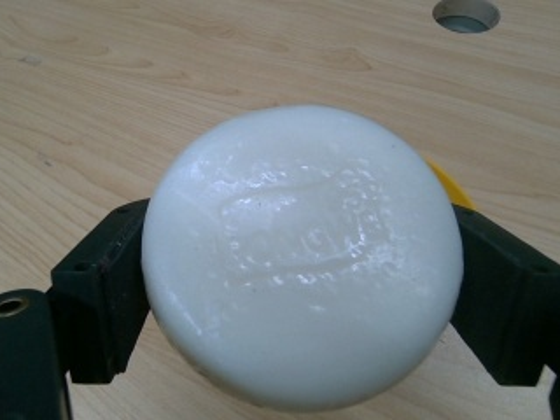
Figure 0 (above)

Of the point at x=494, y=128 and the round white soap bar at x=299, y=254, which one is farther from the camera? point at x=494, y=128
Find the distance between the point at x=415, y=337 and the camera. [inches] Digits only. 2.7
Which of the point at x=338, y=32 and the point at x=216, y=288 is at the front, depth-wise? point at x=216, y=288
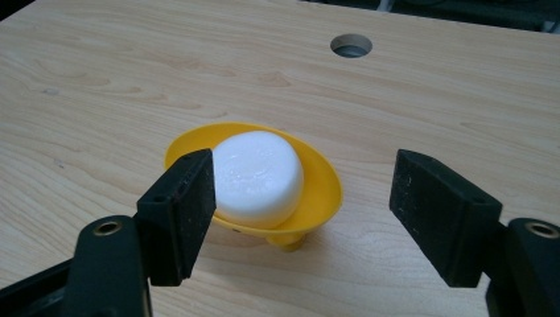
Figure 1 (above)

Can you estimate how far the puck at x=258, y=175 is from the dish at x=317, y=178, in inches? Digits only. 1.7
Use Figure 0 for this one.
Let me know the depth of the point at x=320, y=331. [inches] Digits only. 2.7
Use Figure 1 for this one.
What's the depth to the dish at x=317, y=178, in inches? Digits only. 7.7
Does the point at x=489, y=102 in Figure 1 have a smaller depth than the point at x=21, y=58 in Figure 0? Yes.
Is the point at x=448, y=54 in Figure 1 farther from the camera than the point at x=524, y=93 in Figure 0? Yes.
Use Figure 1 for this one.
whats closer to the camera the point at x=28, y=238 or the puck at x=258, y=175 puck at x=258, y=175
